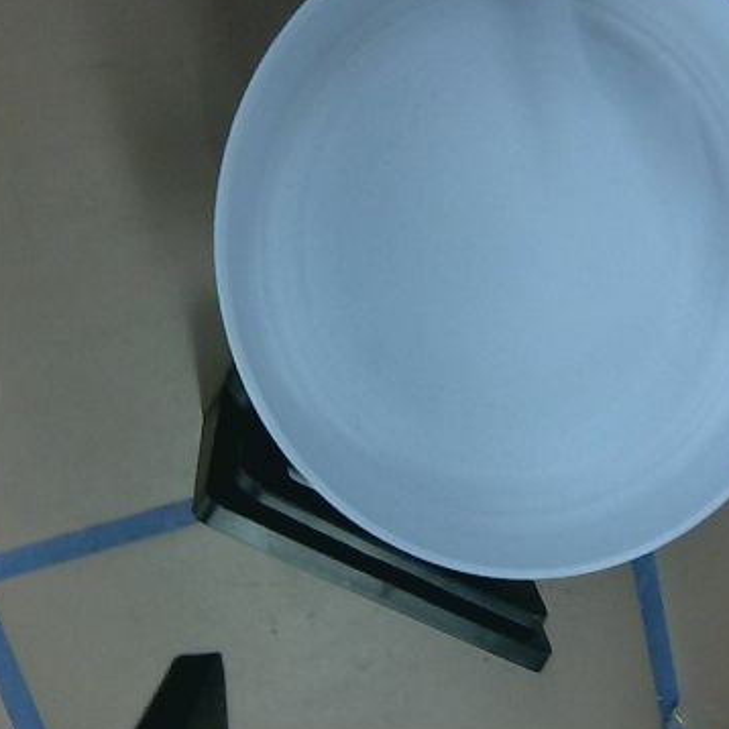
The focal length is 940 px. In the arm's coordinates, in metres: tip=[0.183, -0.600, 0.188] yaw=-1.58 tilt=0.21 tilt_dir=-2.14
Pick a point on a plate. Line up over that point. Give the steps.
Plate: at (524, 208)
Where the gripper would land: (388, 410)
Offset right in the image ≈ 0.050 m
Offset up in the image ≈ 0.061 m
Image right, in the arm's axes = (cos(yaw), sin(yaw)) = (cos(-1.58), sin(-1.58)) = (-0.009, -1.000)
Image up, in the arm's axes = (-sin(yaw), cos(yaw)) = (1.000, -0.009)
Move = offset right × image right + offset up × image up = 0.050 × (-0.009, -1.000) + 0.061 × (1.000, -0.009) = (0.061, -0.051) m
Goal = tip + move = (0.183, -0.600) + (0.061, -0.051) = (0.244, -0.651) m
Length of the move = √(0.061² + (-0.051)²) = 0.080 m
Lined up before moving (within 0.02 m)? 0.080 ≥ 0.02, so no
